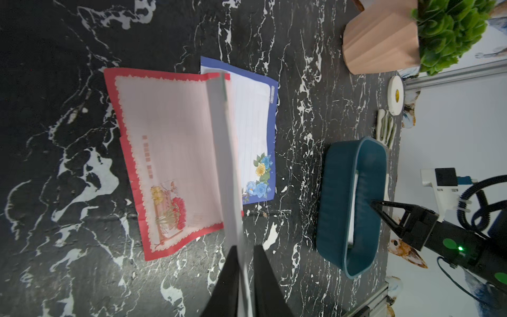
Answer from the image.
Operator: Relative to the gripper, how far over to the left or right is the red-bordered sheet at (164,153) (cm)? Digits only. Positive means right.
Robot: -8.1
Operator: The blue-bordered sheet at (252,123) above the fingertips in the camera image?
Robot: yes
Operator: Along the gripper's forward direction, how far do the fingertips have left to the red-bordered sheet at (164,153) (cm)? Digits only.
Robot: 9.2
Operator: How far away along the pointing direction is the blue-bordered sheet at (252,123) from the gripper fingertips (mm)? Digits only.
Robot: 168
